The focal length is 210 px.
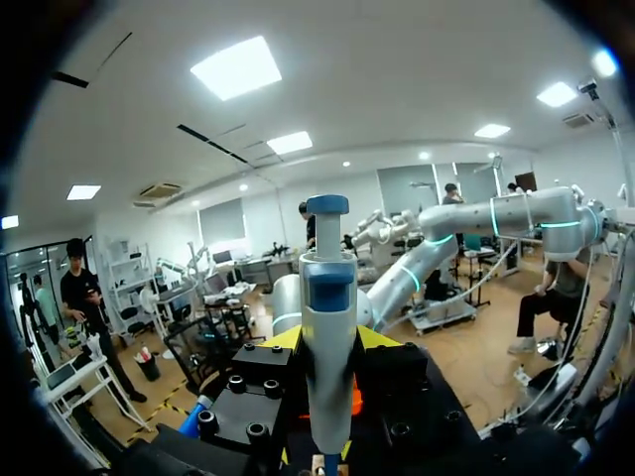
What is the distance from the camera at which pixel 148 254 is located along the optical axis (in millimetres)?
3448

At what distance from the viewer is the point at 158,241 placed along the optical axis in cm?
394.3

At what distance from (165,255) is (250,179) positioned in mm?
2952

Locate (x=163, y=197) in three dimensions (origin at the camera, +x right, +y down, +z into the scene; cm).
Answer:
(-339.9, -104.4, 329.2)

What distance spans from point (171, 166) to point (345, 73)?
259.0cm

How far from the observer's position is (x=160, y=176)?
2.369 metres

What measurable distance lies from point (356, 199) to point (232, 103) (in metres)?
4.007

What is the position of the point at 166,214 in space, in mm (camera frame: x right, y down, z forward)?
(-4257, -886, 4318)

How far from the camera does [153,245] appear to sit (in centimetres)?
376.3

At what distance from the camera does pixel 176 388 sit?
1.386 metres

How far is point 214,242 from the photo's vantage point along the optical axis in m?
5.094

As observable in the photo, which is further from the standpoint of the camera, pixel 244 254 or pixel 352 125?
pixel 244 254

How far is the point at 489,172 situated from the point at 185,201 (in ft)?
27.876

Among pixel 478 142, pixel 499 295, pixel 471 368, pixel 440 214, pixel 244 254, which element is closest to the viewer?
pixel 440 214

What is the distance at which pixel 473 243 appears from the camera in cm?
213.8

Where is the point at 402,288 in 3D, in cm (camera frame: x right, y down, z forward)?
(18.7, 10.0, 49.9)

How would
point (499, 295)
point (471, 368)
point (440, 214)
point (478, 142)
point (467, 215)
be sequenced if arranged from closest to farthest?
point (467, 215) → point (440, 214) → point (471, 368) → point (499, 295) → point (478, 142)

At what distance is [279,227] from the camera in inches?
204.47

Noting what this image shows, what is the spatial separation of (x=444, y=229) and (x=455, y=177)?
598.5 cm

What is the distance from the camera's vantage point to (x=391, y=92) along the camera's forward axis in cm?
180.3

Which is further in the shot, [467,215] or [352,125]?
[352,125]

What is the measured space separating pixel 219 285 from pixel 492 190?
7316 mm

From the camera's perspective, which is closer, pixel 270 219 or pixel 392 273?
pixel 392 273
